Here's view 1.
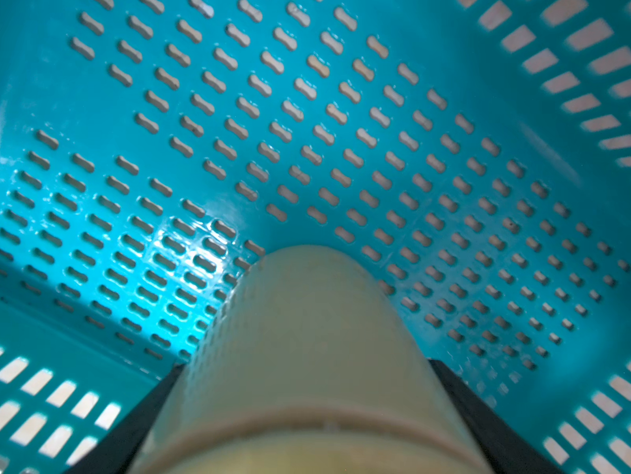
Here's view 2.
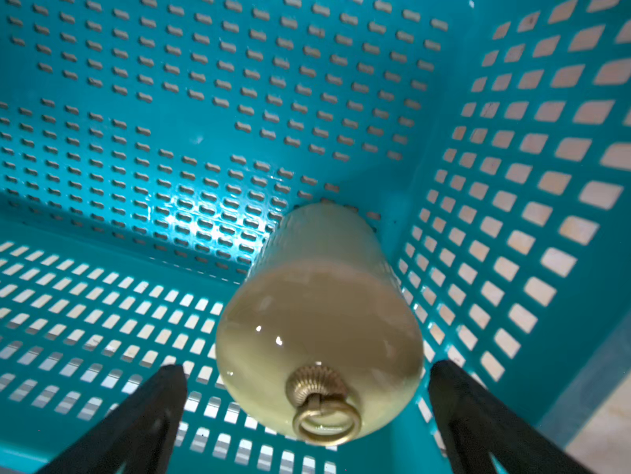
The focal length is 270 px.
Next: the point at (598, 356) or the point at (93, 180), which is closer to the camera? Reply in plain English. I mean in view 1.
The nearer one is the point at (93, 180).

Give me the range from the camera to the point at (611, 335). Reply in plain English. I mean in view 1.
13.9 centimetres.

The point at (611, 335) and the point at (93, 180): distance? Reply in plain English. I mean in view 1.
Estimated: 25.3 centimetres.

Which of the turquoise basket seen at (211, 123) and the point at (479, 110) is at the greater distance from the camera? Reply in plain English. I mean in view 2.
I think the turquoise basket seen at (211, 123).

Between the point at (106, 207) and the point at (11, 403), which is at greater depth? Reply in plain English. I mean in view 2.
It would be the point at (106, 207).

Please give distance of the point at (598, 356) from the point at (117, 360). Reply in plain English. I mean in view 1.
I get 24.0 centimetres.

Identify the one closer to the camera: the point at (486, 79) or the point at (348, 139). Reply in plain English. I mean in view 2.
The point at (486, 79) is closer.

